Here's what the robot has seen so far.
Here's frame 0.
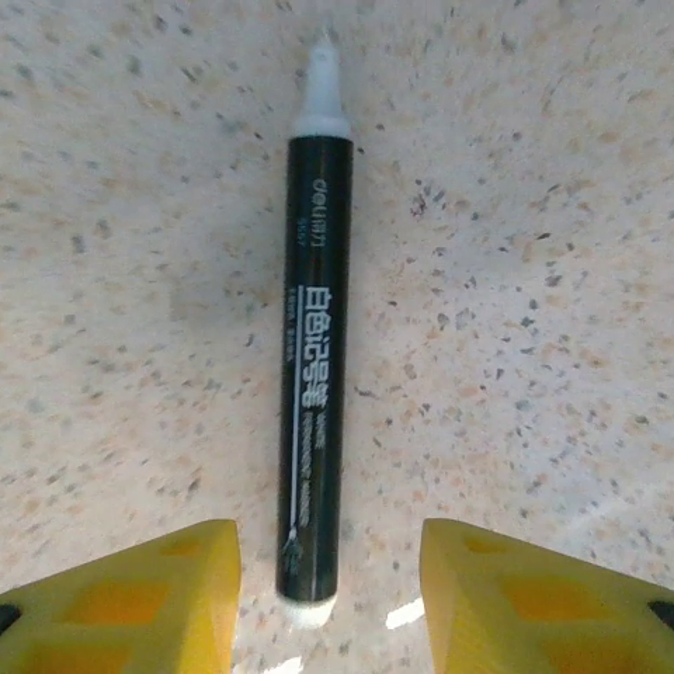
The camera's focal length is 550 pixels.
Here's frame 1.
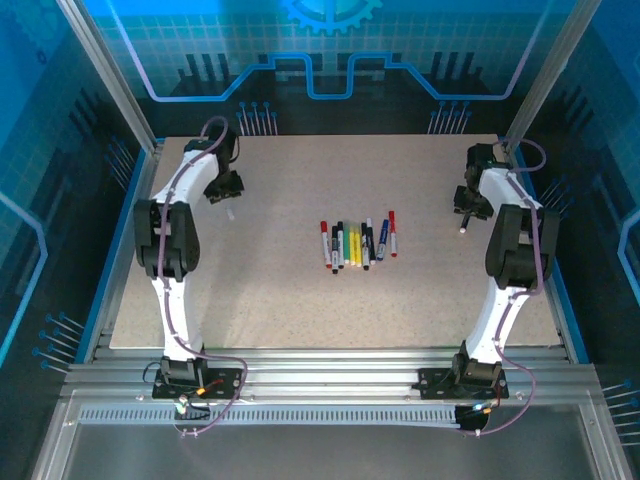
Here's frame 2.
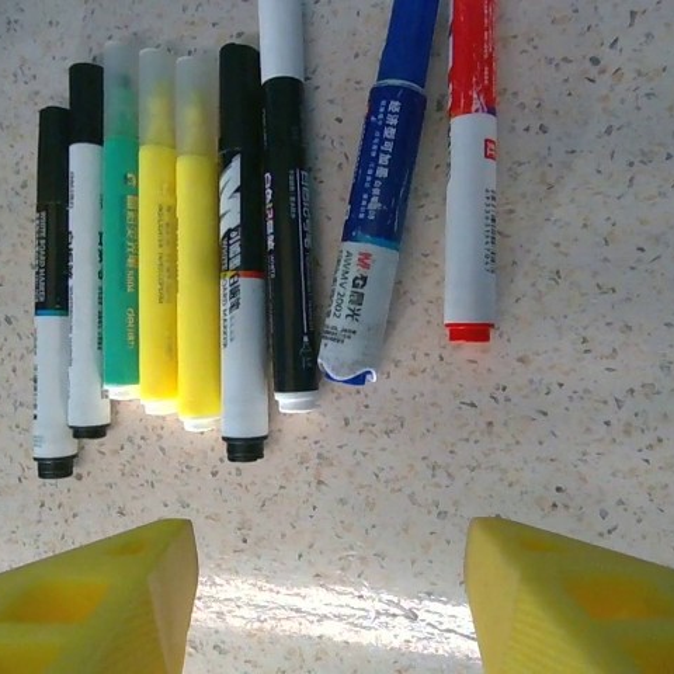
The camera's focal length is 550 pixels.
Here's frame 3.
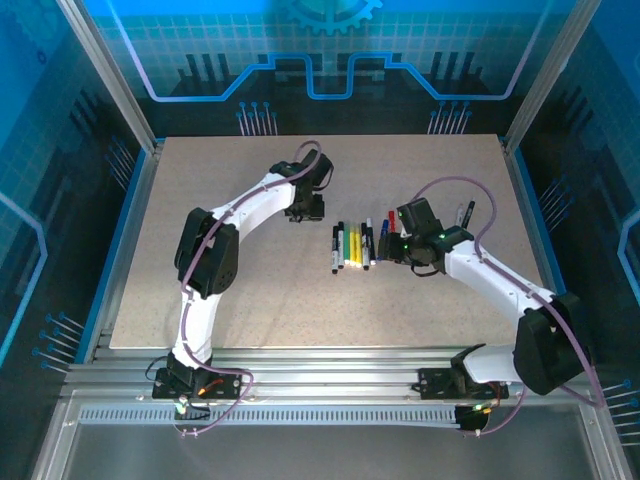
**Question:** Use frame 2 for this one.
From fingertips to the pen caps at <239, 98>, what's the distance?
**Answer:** Roughly 15.6 centimeters

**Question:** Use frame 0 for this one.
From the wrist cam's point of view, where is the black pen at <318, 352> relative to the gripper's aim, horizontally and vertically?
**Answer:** Left by 0.2 centimeters; up by 1.8 centimeters

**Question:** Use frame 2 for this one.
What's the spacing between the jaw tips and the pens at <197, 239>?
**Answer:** Roughly 13.2 centimeters

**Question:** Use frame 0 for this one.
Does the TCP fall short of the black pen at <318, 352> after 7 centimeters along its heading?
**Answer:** Nope

